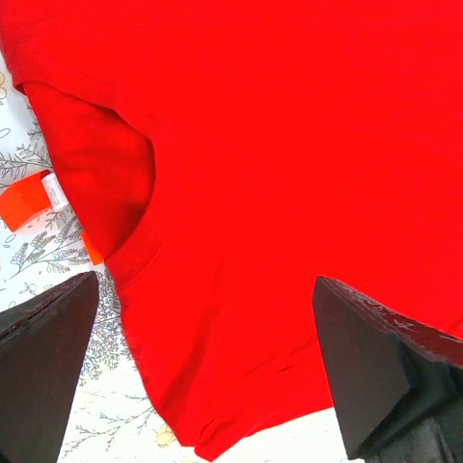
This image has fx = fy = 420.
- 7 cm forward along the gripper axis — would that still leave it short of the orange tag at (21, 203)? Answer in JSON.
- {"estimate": true}
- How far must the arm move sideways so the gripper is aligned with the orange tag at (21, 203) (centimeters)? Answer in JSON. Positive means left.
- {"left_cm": 12.8}
